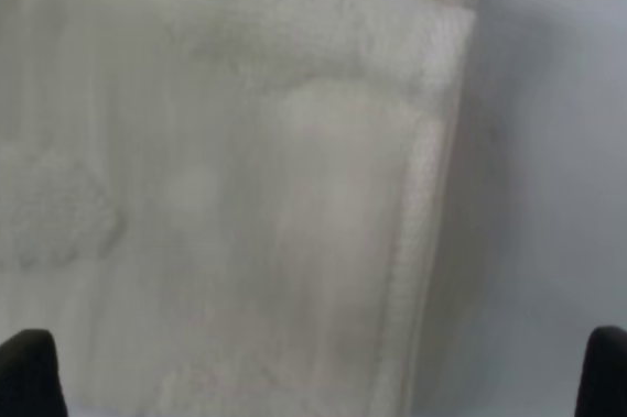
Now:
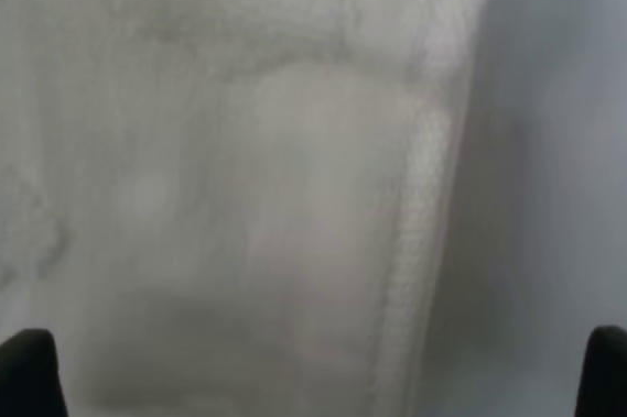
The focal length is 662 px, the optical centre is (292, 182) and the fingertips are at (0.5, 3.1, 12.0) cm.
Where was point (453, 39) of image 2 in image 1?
[445, 62]
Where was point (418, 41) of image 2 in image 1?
[417, 63]
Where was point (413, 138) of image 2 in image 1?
[413, 142]
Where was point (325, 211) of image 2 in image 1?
[337, 200]
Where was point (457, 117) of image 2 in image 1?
[449, 125]
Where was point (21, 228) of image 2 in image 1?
[86, 214]
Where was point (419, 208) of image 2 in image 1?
[417, 199]
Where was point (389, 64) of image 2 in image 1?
[394, 82]
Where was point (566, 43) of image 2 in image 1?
[541, 65]
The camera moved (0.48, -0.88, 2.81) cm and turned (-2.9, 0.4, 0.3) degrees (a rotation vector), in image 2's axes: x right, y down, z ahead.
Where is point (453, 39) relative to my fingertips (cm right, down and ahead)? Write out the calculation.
In image 1: (445, 62)
Lens distortion: small
With the camera's turn undone = (445, 62) rotated by (2.9, -0.4, -0.3) degrees = (441, 26)
Shift in y = 26 - 39 = -13 px
Pixels from centre = 26 - 182 = -156 px
Depth = (focal length * move down - pixels from centre * move ahead) / shift = (662 * (-0.88) - (-156) * 2.81) / (-13) = (-582.56 - (-438.36)) / (-13) = -144.2 / (-13) = 11.1 cm
Right of the camera = (x - centre x) * depth / focal length = (453 - 292) * 11.1 / 662 = 2.7 cm
Down from the camera = (y - centre y) * depth / focal length = (39 - 182) * 11.1 / 662 = -2.4 cm
From the fingertips = (right, down, depth) - fingertips = (2.7, -2.4, 11.1) - (0.5, 3.1, 12.0) = (2.2, -5.5, -0.9) cm
Between the fingers? no
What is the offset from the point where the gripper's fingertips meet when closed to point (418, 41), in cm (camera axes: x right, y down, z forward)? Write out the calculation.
In image 1: (417, 63)
Lens distortion: small
With the camera's turn undone = (417, 63) rotated by (2.9, -0.4, -0.3) degrees = (413, 28)
Shift in y = 28 - 41 = -13 px
Pixels from centre = 28 - 182 = -154 px
Depth = (focal length * move down - pixels from centre * move ahead) / shift = (662 * (-0.88) - (-154) * 2.81) / (-13) = (-582.56 - (-432.74)) / (-13) = -149.82 / (-13) = 11.5 cm
Right of the camera = (x - centre x) * depth / focal length = (418 - 292) * 11.5 / 662 = 2.2 cm
Down from the camera = (y - centre y) * depth / focal length = (41 - 182) * 11.5 / 662 = -2.4 cm
From the fingertips = (right, down, depth) - fingertips = (2.2, -2.4, 11.5) - (0.5, 3.1, 12.0) = (1.7, -5.5, -0.5) cm
Between the fingers? no
